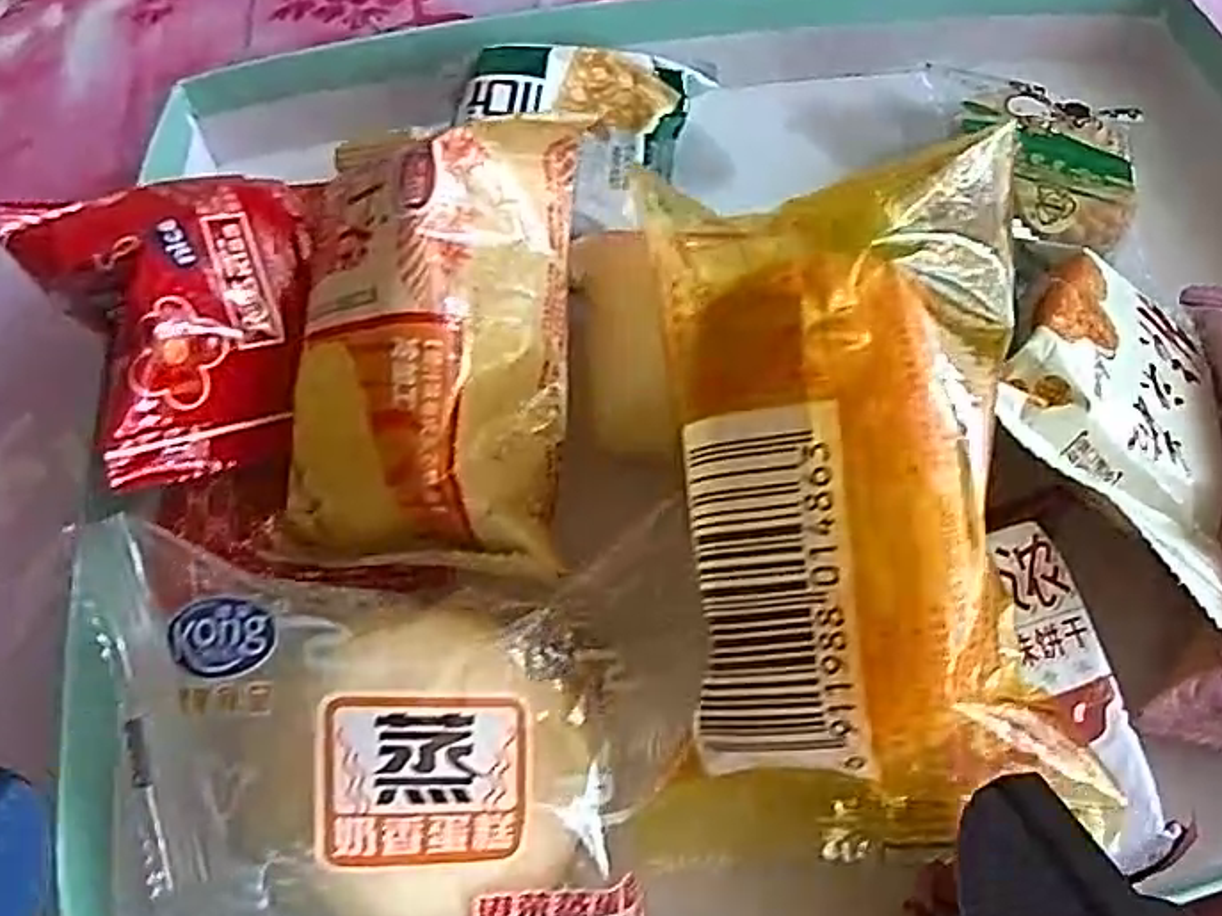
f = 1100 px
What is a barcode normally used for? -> It is scanned to identify a product, for example at a checkout.
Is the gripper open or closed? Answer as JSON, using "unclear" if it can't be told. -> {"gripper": "unclear"}
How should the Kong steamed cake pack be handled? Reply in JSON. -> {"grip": "gentle", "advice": "lift it lightly so the soft cake is not crushed"}
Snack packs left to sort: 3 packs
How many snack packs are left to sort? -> 3 packs
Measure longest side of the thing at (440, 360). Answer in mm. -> That's around 78 mm.
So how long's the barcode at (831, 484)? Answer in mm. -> Somewhere around 48 mm.
